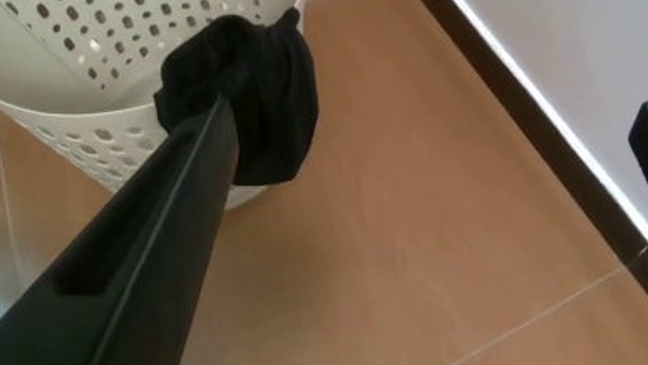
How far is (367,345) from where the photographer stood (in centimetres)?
79.0

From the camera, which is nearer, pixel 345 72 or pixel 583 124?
pixel 583 124

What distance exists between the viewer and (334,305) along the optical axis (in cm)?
82.5

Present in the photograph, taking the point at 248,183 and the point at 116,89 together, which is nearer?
the point at 248,183

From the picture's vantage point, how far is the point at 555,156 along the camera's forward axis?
34.34 inches

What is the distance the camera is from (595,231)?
836 mm

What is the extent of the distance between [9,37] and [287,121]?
41.4 centimetres

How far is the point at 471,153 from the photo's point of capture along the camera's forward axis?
930mm

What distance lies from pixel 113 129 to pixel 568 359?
26.34 inches

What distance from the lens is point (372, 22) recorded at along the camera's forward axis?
110.1 cm

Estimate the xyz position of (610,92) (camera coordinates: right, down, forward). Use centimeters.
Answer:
(39.2, -12.2, 68.8)

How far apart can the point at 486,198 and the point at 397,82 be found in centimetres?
28.7

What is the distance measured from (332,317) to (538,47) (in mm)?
519

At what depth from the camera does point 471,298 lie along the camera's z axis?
2.645 feet

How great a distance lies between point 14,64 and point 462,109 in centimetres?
70.0

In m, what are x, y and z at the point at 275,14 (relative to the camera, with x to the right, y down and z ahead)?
(-0.075, -0.271, 0.874)

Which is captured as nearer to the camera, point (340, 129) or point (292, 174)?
point (292, 174)

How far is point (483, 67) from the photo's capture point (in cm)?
97.6

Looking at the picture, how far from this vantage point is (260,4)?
2.922ft

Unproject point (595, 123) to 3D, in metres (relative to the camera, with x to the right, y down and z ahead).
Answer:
(0.399, -0.087, 0.747)

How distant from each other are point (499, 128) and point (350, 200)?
0.995 ft
